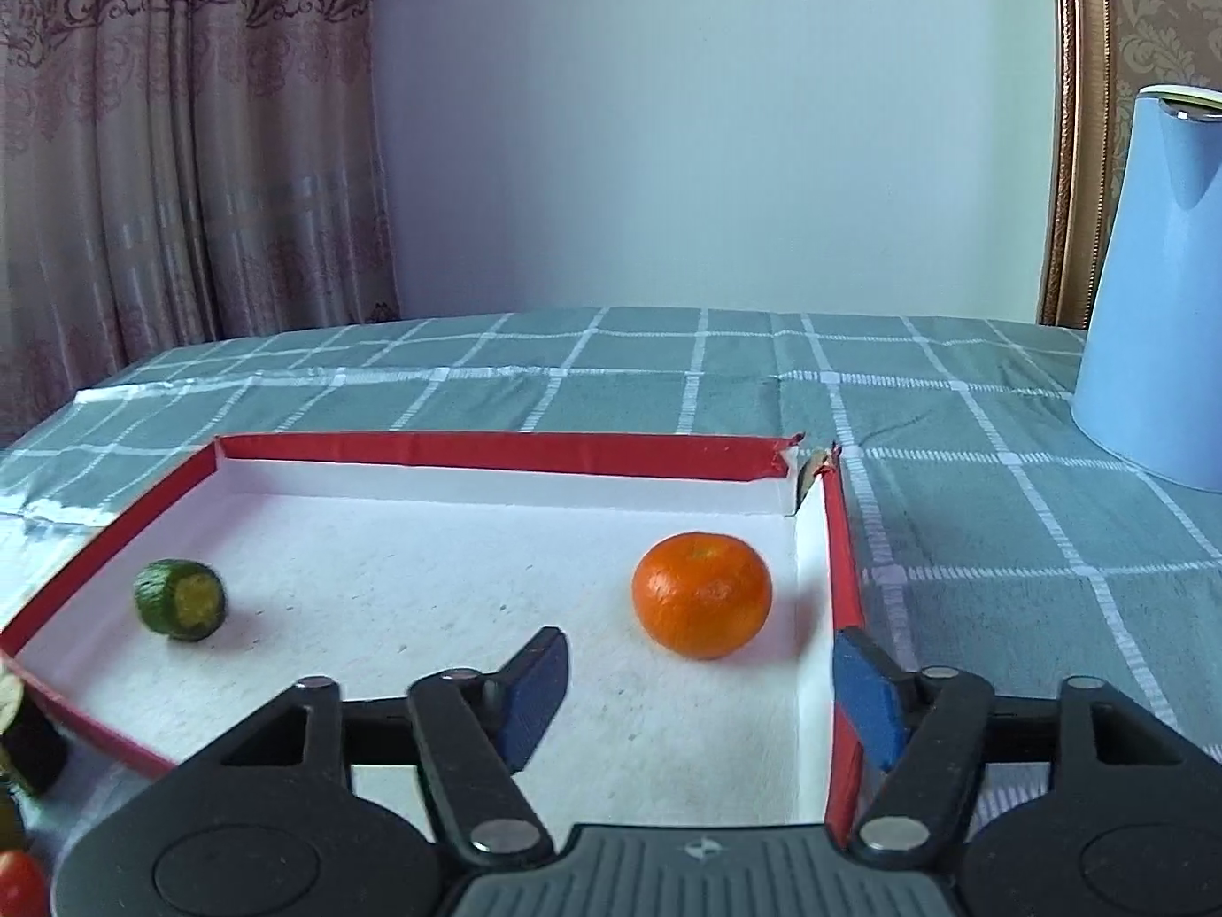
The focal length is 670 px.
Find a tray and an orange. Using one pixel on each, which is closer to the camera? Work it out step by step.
Tray: pixel (376, 562), depth: about 25.4 cm
Orange: pixel (700, 589), depth: about 20.0 cm
Compare the depths: 20.0 < 25.4
Closer to the camera: orange
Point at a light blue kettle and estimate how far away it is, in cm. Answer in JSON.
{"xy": [1187, 357], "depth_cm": 29.4}
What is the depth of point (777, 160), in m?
0.931
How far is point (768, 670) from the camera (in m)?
0.208
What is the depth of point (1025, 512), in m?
0.291
